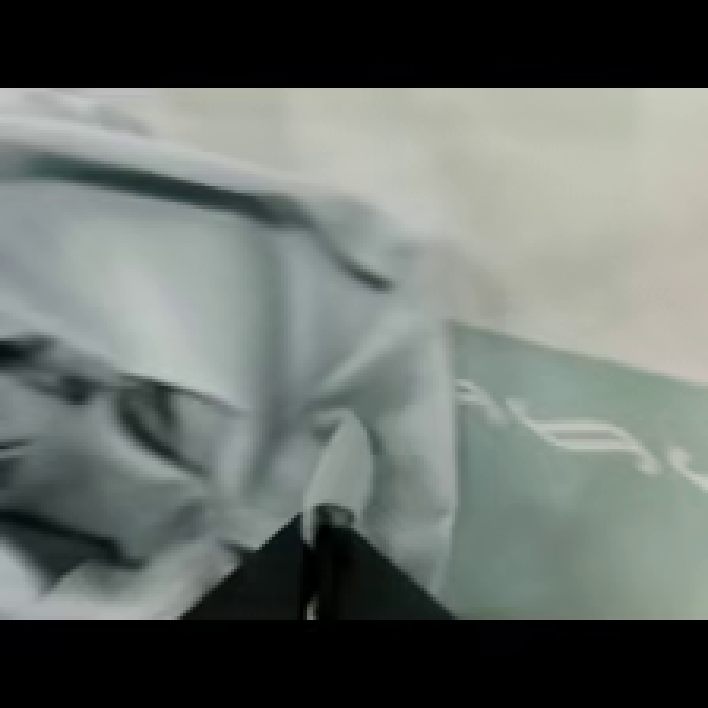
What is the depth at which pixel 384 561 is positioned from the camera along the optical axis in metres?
0.160

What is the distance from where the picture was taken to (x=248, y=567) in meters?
0.158

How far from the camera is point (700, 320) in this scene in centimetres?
14.3

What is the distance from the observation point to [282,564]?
15.6cm
